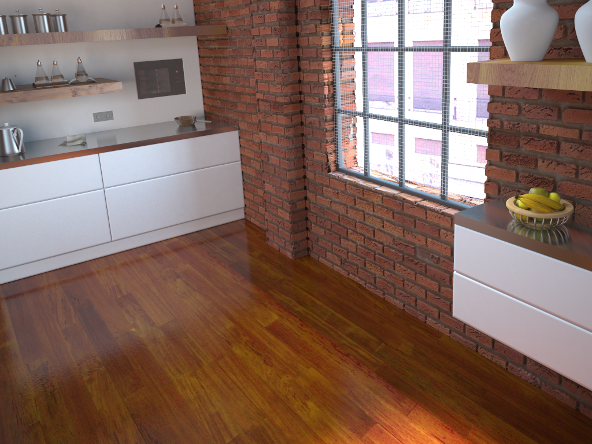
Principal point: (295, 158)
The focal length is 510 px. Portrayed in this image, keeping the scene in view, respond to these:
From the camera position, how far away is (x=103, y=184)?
12.7 ft

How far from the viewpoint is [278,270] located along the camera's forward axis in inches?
141

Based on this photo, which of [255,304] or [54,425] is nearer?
[54,425]

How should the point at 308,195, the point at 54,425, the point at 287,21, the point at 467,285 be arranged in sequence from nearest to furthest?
1. the point at 467,285
2. the point at 54,425
3. the point at 287,21
4. the point at 308,195

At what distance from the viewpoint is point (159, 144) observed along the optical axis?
4.05 m

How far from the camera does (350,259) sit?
3.36 meters

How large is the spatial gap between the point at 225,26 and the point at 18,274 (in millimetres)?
2462

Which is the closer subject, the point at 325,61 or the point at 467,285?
the point at 467,285

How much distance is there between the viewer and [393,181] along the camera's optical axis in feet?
10.3

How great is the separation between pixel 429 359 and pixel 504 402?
1.32 ft

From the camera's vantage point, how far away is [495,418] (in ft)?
7.04

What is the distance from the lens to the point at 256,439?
2106 millimetres

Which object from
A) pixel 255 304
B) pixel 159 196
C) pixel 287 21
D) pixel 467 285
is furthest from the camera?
pixel 159 196

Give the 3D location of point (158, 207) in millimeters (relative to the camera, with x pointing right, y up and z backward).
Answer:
(-1116, -405, -4134)

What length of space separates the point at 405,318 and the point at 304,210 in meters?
1.12

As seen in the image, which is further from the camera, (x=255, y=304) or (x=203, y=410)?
(x=255, y=304)

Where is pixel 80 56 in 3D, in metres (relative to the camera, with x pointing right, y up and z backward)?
(-1.81, 0.85, -4.27)

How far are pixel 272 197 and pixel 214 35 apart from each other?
1.61 meters

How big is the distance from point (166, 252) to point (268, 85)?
155 centimetres

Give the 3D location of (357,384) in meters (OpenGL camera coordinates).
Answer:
(0.29, -1.07, -2.39)

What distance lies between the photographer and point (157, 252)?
399 centimetres

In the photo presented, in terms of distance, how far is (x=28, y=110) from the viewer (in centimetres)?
413

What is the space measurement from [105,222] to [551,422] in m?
3.16
